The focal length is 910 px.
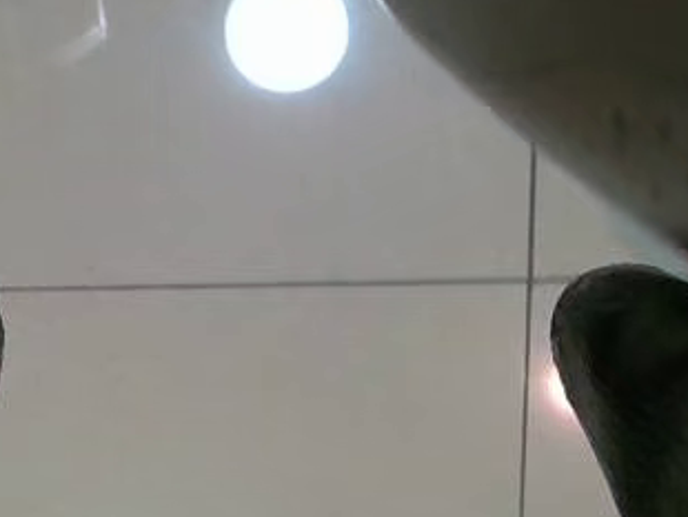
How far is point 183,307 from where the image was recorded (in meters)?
0.702

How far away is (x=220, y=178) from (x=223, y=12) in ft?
0.394

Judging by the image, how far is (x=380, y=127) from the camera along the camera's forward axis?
634 millimetres

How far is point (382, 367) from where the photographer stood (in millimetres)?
721

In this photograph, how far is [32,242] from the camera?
0.681 meters

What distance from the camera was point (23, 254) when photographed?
0.685 meters

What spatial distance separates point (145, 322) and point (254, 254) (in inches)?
4.33

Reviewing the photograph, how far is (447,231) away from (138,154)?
231 mm

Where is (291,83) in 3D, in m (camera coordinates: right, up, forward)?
(-0.037, 0.122, 0.624)

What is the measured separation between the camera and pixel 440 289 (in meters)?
0.690

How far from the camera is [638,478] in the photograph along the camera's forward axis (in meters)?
0.088

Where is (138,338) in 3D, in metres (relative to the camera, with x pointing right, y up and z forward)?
(-0.165, -0.064, 0.717)

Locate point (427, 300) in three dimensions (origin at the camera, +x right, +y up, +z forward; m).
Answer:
(0.060, -0.031, 0.694)

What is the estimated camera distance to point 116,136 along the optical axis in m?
0.642

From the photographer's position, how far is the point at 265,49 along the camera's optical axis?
615 millimetres
